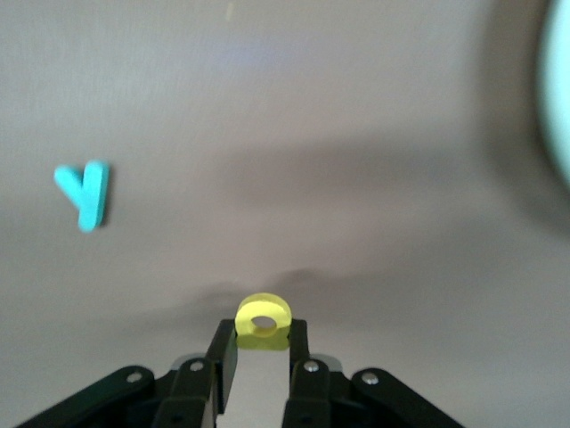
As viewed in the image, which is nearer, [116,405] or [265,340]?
[116,405]

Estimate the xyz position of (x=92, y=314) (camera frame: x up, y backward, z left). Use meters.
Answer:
(-0.056, -0.193, 0.110)

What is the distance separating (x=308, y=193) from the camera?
180mm

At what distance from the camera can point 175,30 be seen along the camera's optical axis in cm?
15.7

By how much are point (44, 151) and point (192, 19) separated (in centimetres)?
9.7

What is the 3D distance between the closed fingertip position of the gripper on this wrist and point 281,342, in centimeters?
1.6

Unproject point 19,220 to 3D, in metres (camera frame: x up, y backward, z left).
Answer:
(-0.003, -0.178, 0.140)

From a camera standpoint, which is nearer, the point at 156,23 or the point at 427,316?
the point at 156,23

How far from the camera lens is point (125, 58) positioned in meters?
0.159

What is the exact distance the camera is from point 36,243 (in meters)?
0.181

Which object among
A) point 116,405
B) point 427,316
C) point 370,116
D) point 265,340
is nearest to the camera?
point 116,405

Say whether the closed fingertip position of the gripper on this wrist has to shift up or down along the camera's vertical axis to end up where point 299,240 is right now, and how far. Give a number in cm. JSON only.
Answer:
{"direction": "up", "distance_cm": 4.6}

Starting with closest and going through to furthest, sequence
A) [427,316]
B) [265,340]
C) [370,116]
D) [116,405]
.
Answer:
[116,405] < [265,340] < [370,116] < [427,316]

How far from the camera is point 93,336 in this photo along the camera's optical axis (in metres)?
0.197

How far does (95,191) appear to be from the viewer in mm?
168

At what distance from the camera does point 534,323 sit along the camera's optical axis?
20.7 centimetres

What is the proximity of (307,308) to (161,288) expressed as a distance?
83 millimetres

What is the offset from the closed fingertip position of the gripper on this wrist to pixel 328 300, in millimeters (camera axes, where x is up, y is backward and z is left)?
(11, -33, -34)

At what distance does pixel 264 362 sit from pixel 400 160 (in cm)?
14.0

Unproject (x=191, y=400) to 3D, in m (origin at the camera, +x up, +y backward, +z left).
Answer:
(-0.051, -0.094, 0.026)

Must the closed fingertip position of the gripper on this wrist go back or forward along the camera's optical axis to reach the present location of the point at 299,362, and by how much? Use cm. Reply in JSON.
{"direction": "back", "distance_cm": 4.4}

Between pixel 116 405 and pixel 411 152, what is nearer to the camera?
pixel 116 405

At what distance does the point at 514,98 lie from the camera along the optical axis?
170mm

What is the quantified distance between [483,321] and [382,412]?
0.141 m

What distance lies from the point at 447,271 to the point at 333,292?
6.6 centimetres

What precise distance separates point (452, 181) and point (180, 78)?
14.7 cm

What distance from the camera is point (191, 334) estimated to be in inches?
7.85
